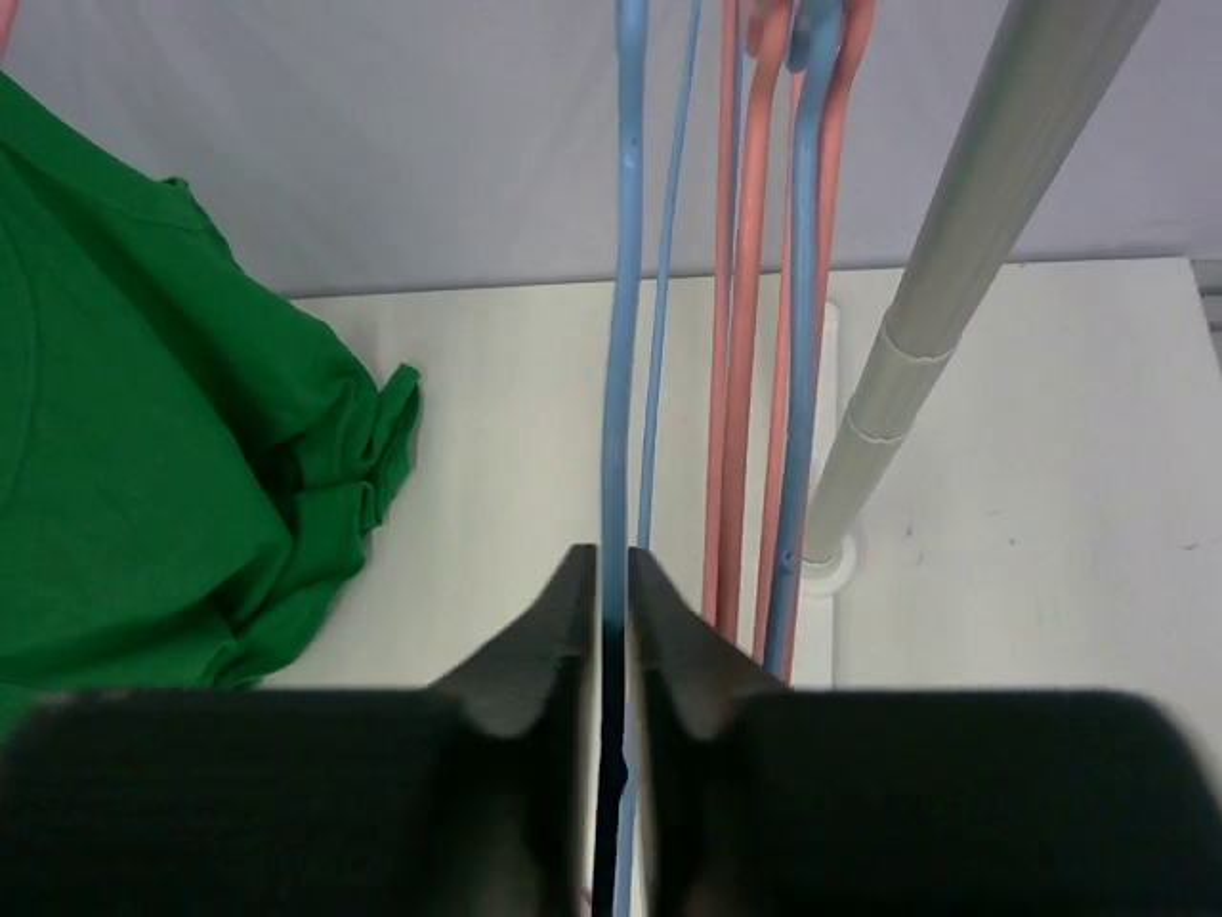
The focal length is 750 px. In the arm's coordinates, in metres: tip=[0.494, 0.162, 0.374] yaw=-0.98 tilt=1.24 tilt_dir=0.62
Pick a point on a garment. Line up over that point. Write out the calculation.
Garment: pixel (205, 457)
Going straight down, the gripper lands at: (675, 698)
Error right in the picture ≈ -0.245 m
Error up in the picture ≈ 0.117 m
Picture right, in the arm's axes = (cos(yaw), sin(yaw)) = (cos(-0.98), sin(-0.98)) = (0.557, -0.830)
Picture up, in the arm's axes = (-sin(yaw), cos(yaw)) = (0.830, 0.557)
Move = error right * picture right + error up * picture up = -0.245 * (0.557, -0.830) + 0.117 * (0.830, 0.557) = (-0.039, 0.269) m
Goal = tip + move = (0.494, 0.162) + (-0.039, 0.269) = (0.455, 0.431) m
Length of the move = sqrt((-0.039)^2 + 0.269^2) = 0.272 m
Already lined up (within 0.02 m)? 0.272 >= 0.02, so no
